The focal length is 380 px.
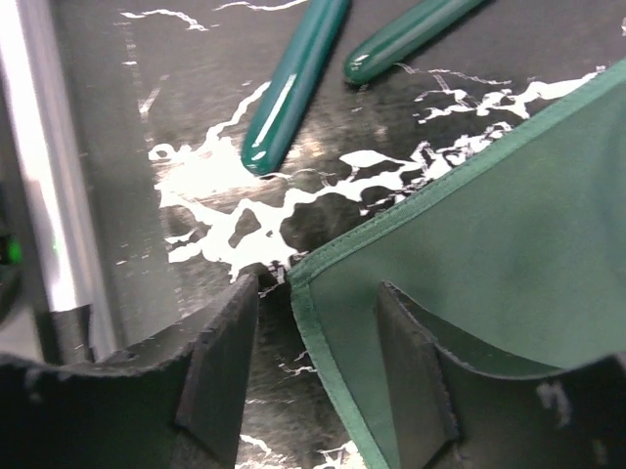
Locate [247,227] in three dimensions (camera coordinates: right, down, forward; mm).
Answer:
(-28, -5, 153)

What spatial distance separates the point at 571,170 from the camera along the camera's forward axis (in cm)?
14.9

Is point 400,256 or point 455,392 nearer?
point 455,392

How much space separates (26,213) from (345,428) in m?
0.15

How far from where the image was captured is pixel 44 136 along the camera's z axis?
0.15m

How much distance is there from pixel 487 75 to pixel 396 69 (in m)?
0.04

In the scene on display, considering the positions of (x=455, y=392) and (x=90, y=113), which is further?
(x=90, y=113)

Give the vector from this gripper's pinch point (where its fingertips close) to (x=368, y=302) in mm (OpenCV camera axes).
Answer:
(22, 6, 2)

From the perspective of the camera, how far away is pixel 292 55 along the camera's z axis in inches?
5.54

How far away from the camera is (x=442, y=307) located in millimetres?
151

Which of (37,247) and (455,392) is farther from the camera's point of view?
(37,247)

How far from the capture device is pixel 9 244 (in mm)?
146

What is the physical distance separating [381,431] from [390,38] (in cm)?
15.2

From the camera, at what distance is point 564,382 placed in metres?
0.04

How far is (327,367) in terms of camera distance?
0.498ft

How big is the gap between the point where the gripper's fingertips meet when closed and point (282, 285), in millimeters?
13

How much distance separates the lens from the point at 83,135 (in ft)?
0.51

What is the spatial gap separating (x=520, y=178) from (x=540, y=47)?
0.169 feet

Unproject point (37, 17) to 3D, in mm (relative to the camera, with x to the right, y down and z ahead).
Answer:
(-113, -90, 154)

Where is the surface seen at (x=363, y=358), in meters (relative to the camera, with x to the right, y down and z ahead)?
(0.018, 0.048, 0.152)

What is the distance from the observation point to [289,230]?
0.15 meters

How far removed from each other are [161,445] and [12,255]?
0.13 metres

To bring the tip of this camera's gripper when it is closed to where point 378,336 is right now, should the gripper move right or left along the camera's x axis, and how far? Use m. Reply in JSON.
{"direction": "right", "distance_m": 0.026}

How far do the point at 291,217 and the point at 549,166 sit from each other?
4.06 inches

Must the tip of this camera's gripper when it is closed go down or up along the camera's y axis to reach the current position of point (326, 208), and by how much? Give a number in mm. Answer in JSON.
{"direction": "up", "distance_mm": 31}
